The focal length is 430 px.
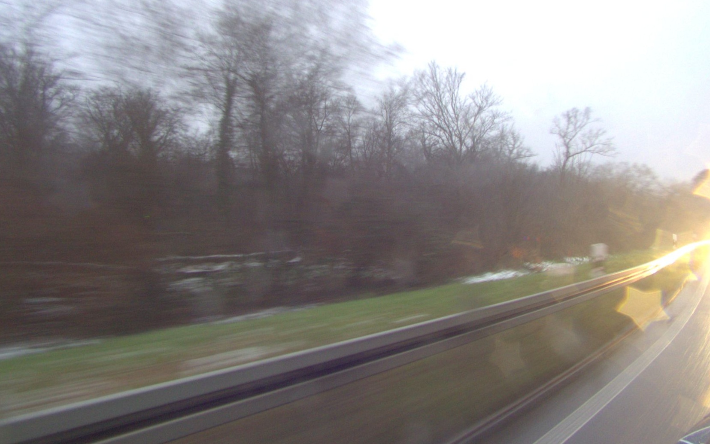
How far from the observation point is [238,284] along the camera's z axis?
1036 centimetres

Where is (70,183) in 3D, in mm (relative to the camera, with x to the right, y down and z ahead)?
(-6855, -885, 10237)

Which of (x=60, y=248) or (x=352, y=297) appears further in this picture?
(x=352, y=297)

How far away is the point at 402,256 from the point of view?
14515 mm

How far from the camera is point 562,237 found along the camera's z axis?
2761 cm

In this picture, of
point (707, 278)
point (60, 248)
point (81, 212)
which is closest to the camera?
point (60, 248)

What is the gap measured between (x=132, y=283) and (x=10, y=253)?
7.53ft

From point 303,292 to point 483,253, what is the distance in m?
9.25

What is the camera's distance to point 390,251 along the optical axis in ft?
43.1

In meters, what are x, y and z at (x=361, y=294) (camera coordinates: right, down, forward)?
(0.18, 1.95, 11.82)

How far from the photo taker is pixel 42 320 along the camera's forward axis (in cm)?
848

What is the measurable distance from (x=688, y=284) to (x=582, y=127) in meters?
58.1

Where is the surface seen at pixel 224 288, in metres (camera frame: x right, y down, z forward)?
(-3.21, 1.58, 10.44)

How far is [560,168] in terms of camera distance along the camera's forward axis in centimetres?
3896

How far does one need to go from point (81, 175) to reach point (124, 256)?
1841 millimetres

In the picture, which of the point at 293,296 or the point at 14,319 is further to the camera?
the point at 293,296

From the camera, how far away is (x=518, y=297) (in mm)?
7430

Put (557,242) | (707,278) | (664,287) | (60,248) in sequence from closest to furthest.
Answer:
1. (60,248)
2. (664,287)
3. (707,278)
4. (557,242)

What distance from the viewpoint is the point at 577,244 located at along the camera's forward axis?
30.4 metres

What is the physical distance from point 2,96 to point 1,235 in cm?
235

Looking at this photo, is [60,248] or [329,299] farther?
[329,299]

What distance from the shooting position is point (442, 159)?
39104 millimetres

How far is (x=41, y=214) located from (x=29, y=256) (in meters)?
1.32
